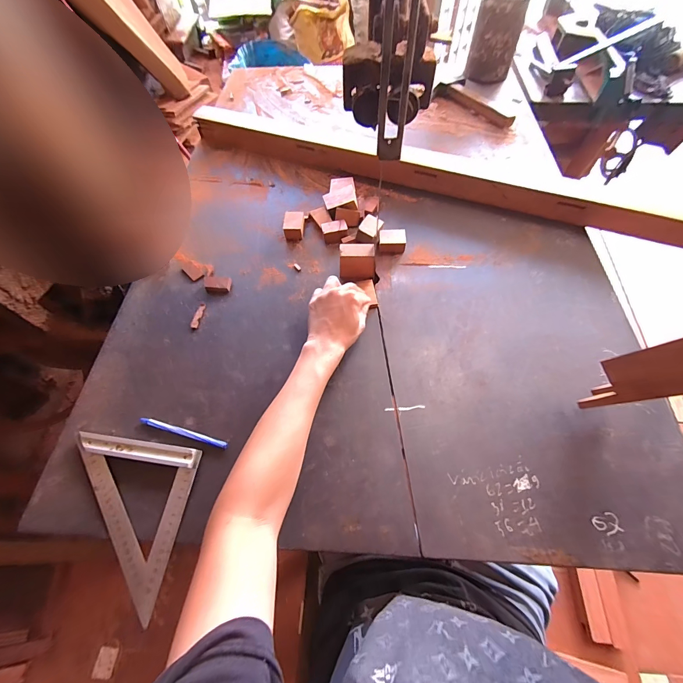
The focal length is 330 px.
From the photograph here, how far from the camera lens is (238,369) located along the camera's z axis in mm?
512

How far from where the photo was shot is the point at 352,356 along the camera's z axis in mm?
515

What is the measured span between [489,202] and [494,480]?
53.9cm

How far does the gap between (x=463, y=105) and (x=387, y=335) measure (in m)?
0.730

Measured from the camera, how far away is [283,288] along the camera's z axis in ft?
1.935

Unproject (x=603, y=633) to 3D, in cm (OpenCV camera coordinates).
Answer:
(74.3, 83.1, 92.4)

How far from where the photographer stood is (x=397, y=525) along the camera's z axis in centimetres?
40.1

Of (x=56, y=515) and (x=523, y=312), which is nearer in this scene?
(x=56, y=515)

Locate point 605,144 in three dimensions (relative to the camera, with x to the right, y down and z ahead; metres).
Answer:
(1.015, -0.756, 1.248)

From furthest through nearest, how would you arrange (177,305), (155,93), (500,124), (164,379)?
(155,93), (500,124), (177,305), (164,379)

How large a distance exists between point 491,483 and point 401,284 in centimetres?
34.2

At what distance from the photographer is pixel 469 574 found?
1.601ft

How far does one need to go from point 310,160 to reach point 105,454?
0.699 meters

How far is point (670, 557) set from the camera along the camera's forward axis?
37.4 cm

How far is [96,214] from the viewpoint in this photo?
820 millimetres

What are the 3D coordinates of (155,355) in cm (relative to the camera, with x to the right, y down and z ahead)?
(-30.4, 2.2, 53.0)

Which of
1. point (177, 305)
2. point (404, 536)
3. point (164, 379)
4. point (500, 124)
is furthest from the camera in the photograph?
point (500, 124)

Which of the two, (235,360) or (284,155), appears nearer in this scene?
(235,360)

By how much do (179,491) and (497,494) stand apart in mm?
407

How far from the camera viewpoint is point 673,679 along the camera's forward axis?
35.55 inches

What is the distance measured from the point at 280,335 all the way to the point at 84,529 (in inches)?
13.90

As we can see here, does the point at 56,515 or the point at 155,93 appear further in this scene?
the point at 155,93

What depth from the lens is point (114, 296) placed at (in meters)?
0.681
